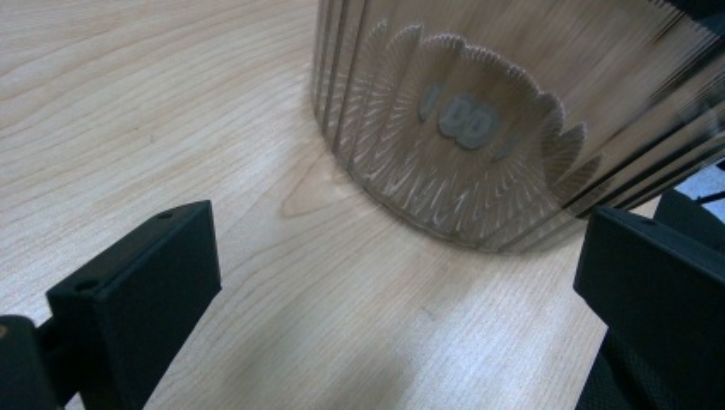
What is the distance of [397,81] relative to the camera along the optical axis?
12.2 centimetres

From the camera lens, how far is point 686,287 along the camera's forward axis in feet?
0.210

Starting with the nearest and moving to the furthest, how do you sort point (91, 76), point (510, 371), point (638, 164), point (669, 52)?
1. point (669, 52)
2. point (638, 164)
3. point (510, 371)
4. point (91, 76)

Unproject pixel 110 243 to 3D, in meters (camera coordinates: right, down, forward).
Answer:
(-0.086, 0.013, 0.125)

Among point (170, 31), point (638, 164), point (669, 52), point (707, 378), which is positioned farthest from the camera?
point (170, 31)

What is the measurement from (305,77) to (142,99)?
77mm

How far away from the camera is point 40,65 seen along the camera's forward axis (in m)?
0.158

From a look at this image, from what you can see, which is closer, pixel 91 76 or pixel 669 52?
pixel 669 52

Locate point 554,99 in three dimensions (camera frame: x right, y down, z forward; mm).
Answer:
(52, -29, 100)

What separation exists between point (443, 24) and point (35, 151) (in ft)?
0.494

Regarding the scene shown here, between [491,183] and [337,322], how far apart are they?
72mm

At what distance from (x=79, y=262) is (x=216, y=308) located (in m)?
0.046

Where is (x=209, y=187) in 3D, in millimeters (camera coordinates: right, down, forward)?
(-61, -7, 146)

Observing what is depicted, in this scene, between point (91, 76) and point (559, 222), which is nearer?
point (559, 222)

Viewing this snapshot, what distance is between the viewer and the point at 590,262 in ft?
0.287

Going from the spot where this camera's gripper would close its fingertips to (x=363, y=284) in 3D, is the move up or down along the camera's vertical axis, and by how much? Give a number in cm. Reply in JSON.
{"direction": "down", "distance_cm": 2.2}

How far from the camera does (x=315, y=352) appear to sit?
0.123 m

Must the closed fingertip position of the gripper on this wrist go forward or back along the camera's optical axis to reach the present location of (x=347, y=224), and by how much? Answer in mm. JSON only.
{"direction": "forward", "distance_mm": 40}

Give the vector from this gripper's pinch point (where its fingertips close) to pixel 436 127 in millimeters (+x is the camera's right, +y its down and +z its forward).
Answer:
(15, -33, 9)

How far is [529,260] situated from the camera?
0.545 ft

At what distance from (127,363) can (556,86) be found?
0.114 metres

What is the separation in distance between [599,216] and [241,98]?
0.506 ft

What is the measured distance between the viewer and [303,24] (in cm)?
22.2

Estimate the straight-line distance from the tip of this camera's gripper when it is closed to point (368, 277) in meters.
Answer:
0.036

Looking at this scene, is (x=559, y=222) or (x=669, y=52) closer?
(x=669, y=52)

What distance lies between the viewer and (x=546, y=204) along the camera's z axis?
0.130 m

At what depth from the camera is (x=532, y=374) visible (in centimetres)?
13.7
